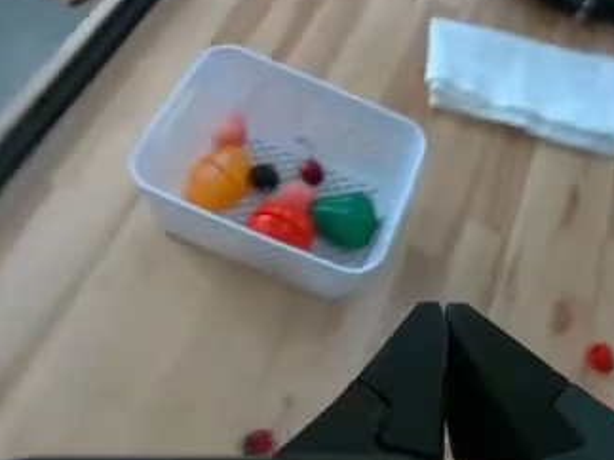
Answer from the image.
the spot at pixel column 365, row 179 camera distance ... 0.57 m
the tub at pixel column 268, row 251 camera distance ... 0.46 m
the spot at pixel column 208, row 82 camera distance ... 0.52 m
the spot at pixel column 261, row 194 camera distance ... 0.55 m
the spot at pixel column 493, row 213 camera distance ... 0.57 m
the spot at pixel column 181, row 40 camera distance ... 0.62 m
